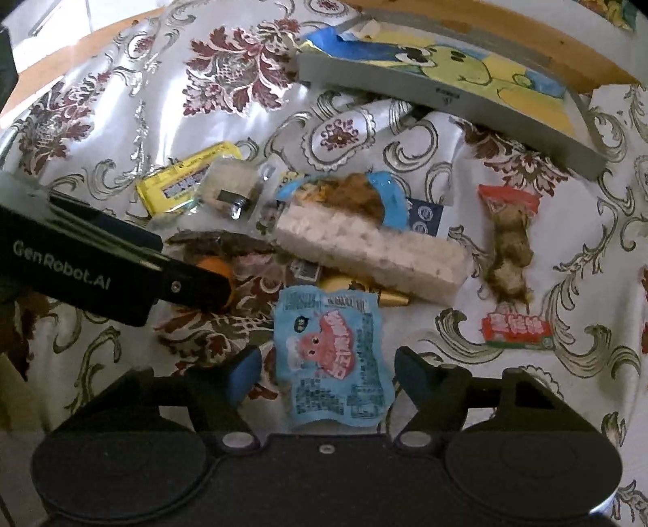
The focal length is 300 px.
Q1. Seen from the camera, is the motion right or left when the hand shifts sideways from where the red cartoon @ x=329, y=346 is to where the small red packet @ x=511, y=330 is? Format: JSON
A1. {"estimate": "right"}

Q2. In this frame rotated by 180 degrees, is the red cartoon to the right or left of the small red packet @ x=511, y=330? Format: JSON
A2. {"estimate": "right"}

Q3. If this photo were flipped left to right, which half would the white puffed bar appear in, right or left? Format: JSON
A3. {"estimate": "left"}

